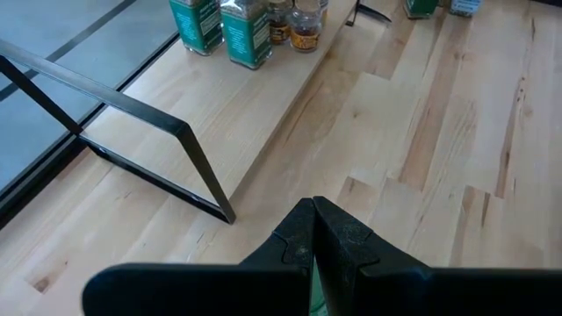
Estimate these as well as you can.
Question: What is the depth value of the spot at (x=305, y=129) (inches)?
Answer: Roughly 15.0 inches

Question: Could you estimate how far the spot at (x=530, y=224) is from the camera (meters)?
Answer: Roughly 0.316 meters

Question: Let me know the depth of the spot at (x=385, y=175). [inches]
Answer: Roughly 13.6 inches

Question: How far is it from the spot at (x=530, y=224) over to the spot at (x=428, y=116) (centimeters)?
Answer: Roughly 17.2 centimeters

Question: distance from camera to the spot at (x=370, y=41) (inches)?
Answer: Roughly 18.6 inches

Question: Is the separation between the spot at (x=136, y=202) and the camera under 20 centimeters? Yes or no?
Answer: No

